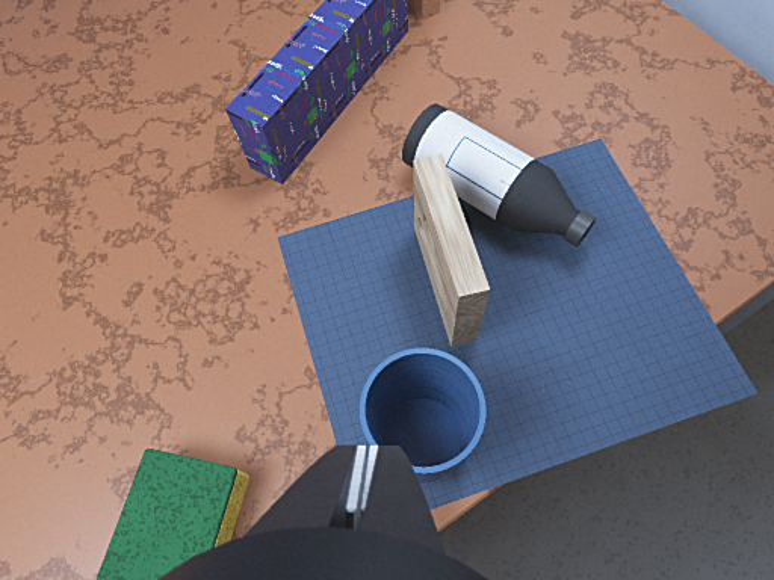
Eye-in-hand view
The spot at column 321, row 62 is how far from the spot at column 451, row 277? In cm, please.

26.0cm

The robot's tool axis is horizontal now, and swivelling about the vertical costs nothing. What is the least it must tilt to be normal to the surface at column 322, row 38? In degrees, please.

90 deg

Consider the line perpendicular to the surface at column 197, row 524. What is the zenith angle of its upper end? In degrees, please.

0 deg

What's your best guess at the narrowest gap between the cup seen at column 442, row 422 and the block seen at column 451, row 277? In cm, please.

4.2cm

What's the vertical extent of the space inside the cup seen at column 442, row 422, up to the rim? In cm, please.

9.8cm

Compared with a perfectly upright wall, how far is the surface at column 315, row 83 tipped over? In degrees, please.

0 deg

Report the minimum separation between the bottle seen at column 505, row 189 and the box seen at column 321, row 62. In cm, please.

9.9cm

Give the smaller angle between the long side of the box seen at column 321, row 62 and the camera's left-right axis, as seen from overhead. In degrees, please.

58 deg

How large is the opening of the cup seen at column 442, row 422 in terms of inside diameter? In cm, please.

7.5cm

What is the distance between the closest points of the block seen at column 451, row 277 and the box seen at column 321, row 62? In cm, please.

14.0cm

